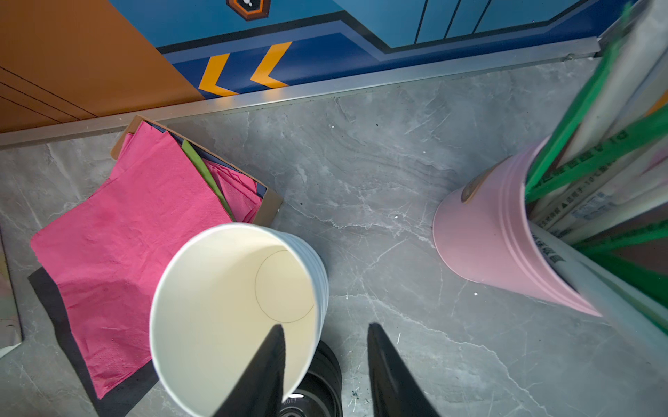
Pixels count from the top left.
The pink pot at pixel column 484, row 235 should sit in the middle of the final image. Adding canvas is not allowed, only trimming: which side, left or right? Left
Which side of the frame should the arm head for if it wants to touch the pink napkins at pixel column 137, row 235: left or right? Left
